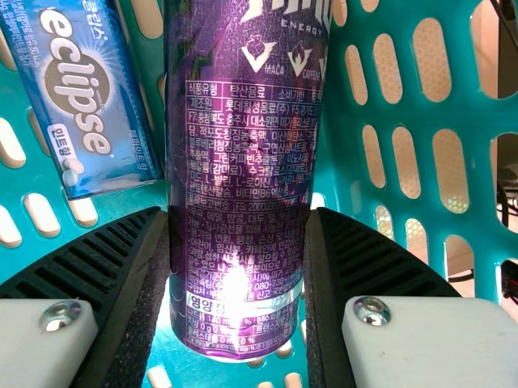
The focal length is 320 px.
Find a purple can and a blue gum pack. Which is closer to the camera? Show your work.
Purple can: pixel (243, 153), depth ≈ 9.1 cm
Blue gum pack: pixel (85, 93), depth ≈ 11.6 cm
Depths: 9.1 < 11.6
Closer: purple can
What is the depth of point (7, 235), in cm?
14.6
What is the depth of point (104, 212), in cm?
15.1
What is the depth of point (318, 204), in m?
0.164
